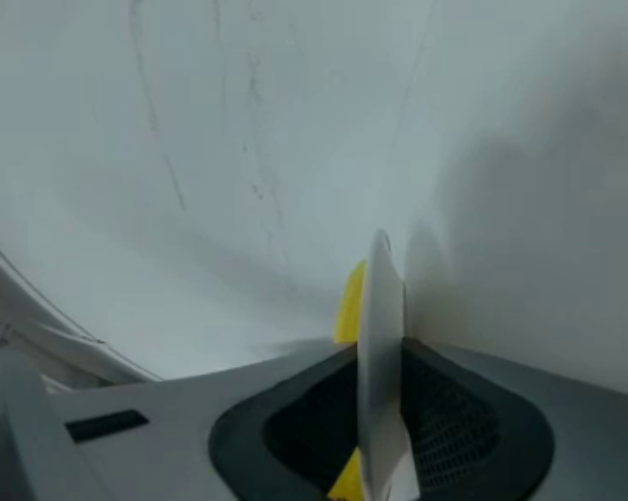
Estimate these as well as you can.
The z-distance from the camera to the spot at (361, 174) is 0.339 m.
The camera depth at the spot at (436, 226) is 0.160 m.
The distance from the camera to the spot at (191, 221) is 0.464 m.
Between the spot at (562, 321) and the spot at (300, 30), the one that comes first in depth is the spot at (562, 321).
In terms of distance to the camera, between the spot at (236, 37) and the spot at (484, 146) the larger belongs to the spot at (236, 37).
